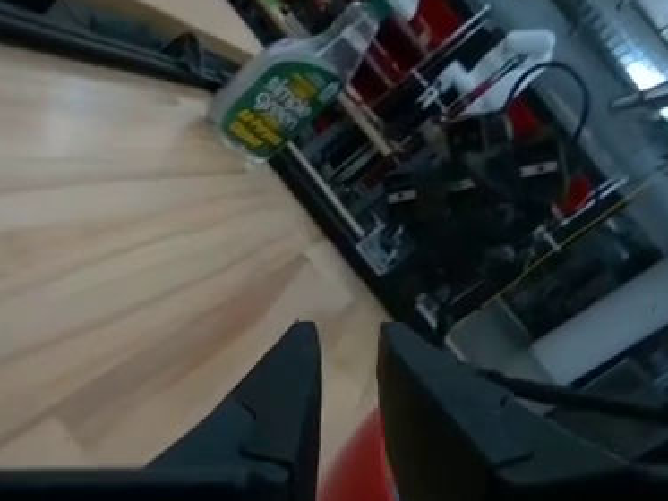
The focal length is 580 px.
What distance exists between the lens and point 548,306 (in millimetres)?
4890

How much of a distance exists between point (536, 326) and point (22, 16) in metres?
4.943

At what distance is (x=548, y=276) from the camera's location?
488.9cm

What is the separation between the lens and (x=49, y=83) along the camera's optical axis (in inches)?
17.07

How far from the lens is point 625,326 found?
4785 mm

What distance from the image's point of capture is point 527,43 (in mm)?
2737

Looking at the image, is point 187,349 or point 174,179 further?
point 174,179

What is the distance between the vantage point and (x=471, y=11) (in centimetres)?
407.2

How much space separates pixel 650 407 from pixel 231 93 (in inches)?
25.73

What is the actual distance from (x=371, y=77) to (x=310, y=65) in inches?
126.14

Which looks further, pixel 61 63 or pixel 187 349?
pixel 61 63

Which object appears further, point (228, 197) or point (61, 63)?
point (228, 197)

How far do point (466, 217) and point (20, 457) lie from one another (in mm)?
491

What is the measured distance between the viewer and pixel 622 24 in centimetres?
404.3

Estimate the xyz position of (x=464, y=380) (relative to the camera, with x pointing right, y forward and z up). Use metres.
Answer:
(0.018, 0.081, -0.018)

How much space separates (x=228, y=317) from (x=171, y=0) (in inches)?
20.26

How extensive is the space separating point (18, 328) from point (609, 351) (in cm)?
519.0

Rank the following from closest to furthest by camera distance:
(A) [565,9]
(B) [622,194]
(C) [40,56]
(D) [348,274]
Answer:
(C) [40,56]
(D) [348,274]
(A) [565,9]
(B) [622,194]

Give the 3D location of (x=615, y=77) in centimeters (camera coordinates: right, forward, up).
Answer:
(198.4, 418.0, 122.3)

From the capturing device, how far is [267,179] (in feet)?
2.430

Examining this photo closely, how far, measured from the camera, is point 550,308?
4891mm

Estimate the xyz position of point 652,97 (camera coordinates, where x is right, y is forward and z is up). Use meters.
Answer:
(2.123, 3.954, 1.023)

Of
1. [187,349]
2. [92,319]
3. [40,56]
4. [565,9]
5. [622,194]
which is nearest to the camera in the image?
[92,319]
